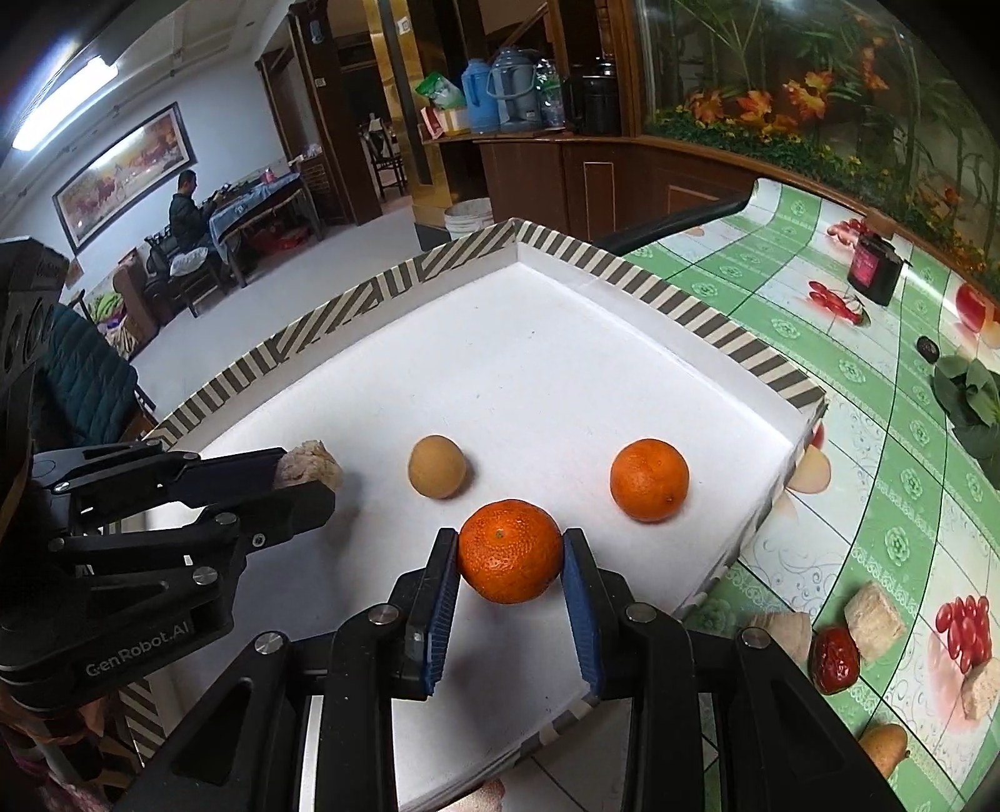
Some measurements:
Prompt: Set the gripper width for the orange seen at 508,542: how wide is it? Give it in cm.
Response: Approximately 3.2 cm.

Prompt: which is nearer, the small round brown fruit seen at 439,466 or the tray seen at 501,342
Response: The small round brown fruit is closest.

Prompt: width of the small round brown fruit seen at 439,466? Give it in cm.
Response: About 2.3 cm across.

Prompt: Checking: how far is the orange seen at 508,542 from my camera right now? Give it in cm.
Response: That's 11.1 cm.

